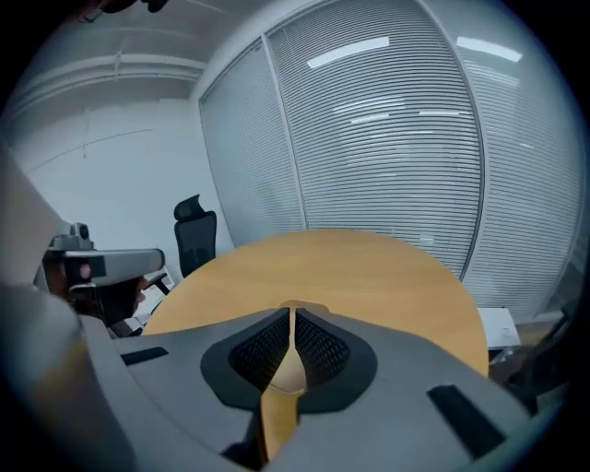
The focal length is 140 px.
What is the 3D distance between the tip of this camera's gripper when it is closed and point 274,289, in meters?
0.29

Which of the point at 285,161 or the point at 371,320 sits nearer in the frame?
the point at 371,320

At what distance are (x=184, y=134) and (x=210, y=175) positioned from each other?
55.7 centimetres

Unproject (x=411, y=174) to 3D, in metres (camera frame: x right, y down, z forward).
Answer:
(0.530, -0.286, 0.494)

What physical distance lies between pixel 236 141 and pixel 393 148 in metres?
1.09

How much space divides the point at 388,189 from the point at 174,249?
173.8 cm

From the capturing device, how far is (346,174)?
66.5 cm

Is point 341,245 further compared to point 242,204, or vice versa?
point 242,204

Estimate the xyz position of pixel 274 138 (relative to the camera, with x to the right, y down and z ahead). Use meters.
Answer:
(-0.136, -0.637, 0.784)

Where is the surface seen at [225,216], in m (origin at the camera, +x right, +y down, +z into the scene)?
(-0.751, -0.228, 1.395)

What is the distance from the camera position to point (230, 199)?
48.85 inches

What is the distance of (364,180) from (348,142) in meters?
0.21

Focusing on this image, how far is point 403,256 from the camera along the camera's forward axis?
387mm

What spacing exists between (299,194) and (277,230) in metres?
0.35

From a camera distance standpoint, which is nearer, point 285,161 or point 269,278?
point 269,278

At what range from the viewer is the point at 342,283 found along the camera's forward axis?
34.7 centimetres

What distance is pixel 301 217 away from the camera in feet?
3.02

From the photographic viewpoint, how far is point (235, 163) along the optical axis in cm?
104.1

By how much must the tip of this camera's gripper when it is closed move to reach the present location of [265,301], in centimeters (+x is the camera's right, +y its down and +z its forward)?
(-6.8, 11.1, 22.6)

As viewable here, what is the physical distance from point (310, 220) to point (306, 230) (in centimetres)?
9.5

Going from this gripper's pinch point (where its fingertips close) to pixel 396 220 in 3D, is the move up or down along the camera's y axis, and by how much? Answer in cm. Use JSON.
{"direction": "up", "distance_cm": 13.7}

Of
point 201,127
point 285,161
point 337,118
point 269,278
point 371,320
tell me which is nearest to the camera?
point 371,320

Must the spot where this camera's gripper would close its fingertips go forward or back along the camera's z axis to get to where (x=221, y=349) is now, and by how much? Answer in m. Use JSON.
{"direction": "back", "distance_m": 0.053}

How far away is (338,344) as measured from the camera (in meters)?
0.06

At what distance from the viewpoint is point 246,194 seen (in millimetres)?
1111

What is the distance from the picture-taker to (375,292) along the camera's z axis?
0.29m

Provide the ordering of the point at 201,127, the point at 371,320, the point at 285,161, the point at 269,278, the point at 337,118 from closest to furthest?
the point at 371,320, the point at 269,278, the point at 337,118, the point at 285,161, the point at 201,127
